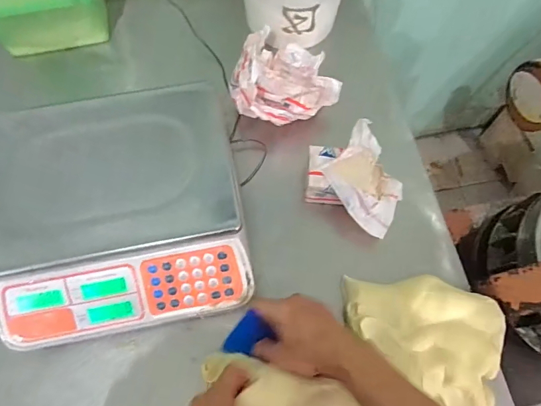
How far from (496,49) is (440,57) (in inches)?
5.90

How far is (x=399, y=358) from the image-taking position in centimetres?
48.9

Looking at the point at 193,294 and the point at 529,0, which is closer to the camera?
the point at 193,294

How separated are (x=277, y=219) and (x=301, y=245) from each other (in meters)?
0.056

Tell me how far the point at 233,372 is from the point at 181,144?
28.8 centimetres

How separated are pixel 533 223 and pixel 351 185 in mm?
303

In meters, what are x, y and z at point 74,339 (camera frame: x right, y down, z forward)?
(-0.253, 0.177, 0.512)

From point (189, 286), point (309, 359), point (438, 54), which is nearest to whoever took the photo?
point (309, 359)

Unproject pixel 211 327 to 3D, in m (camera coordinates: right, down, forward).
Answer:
(-0.081, 0.170, 0.540)

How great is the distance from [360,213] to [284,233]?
13.3cm

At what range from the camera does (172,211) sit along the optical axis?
19.99 inches

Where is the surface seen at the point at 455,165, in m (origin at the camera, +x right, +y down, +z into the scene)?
(0.737, -0.149, 1.571)

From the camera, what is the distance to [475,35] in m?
1.137

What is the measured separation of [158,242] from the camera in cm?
50.5

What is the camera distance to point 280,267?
2.070ft

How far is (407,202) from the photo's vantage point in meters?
0.629

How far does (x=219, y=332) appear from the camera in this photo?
0.543 m

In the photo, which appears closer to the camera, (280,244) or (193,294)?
(193,294)

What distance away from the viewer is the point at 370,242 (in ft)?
2.065

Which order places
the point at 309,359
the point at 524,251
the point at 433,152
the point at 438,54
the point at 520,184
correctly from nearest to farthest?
the point at 309,359
the point at 524,251
the point at 438,54
the point at 520,184
the point at 433,152

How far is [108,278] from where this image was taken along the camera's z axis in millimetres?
505

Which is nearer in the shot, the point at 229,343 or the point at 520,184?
the point at 229,343

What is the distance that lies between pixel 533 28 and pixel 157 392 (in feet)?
4.091
